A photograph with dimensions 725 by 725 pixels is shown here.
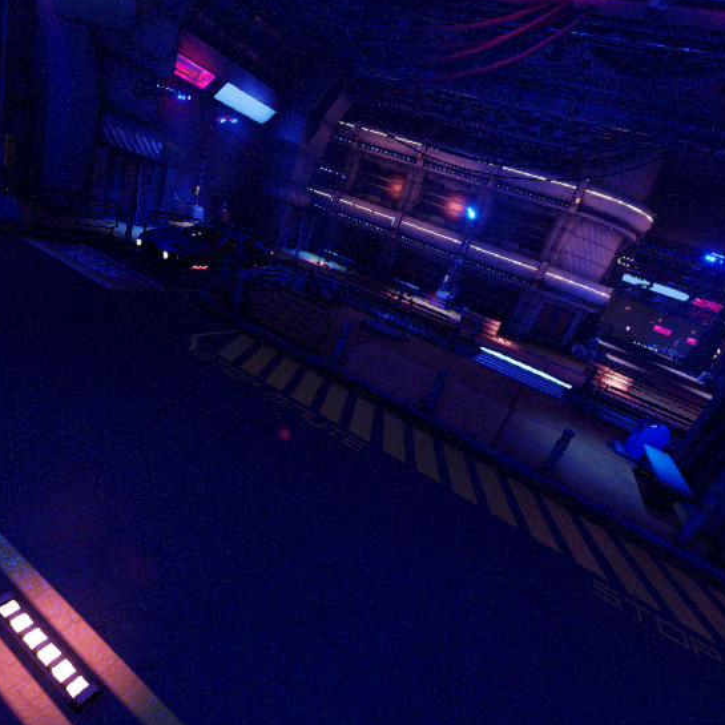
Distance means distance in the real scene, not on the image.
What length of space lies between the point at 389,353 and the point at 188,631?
10.8m

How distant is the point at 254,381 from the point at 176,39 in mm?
17062

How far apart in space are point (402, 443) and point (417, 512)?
2152 millimetres

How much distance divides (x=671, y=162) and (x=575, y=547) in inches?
1160

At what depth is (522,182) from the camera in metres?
25.7

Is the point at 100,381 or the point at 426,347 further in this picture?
the point at 426,347

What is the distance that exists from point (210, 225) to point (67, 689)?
15569 millimetres

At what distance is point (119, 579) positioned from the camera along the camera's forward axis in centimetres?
392

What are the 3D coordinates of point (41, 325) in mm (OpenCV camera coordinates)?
(-6159, -706, 7986)

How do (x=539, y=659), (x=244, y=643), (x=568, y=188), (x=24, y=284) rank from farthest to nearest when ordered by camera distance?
(x=568, y=188)
(x=24, y=284)
(x=539, y=659)
(x=244, y=643)

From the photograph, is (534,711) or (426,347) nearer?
(534,711)

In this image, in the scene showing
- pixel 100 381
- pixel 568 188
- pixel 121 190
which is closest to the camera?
pixel 100 381

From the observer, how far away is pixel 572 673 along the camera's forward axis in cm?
480

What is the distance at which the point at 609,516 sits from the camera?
849cm

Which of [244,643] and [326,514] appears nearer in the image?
[244,643]

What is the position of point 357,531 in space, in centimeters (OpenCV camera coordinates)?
(-8, 231, 573)

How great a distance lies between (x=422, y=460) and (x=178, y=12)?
2014cm

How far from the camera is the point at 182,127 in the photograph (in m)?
23.7

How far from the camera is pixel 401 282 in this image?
91.6ft

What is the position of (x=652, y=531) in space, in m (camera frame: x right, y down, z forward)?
(5.69, 3.33, 8.46)

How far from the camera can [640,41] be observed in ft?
35.4

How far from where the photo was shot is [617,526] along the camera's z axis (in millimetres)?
8455

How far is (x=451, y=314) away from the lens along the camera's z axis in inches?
1076
